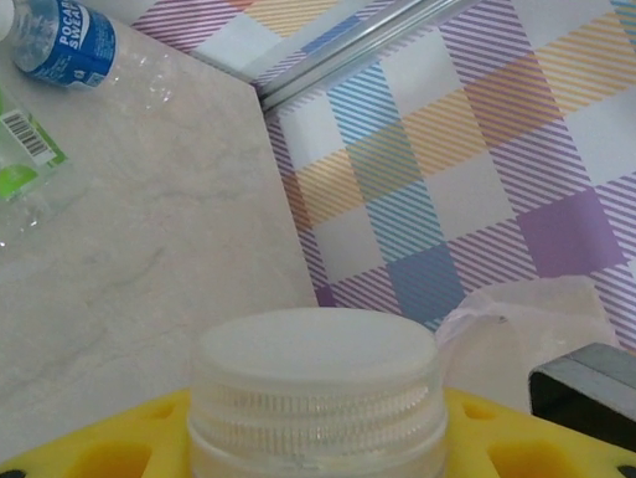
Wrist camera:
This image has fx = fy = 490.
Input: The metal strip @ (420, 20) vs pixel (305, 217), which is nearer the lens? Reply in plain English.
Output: The metal strip @ (420, 20) is closest.
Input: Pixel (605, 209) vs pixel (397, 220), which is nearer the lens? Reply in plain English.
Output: Pixel (605, 209) is closest.
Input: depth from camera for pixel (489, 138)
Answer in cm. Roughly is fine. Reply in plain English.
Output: Close to 59 cm.
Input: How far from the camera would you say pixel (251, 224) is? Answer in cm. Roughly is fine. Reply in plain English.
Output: Close to 55 cm.
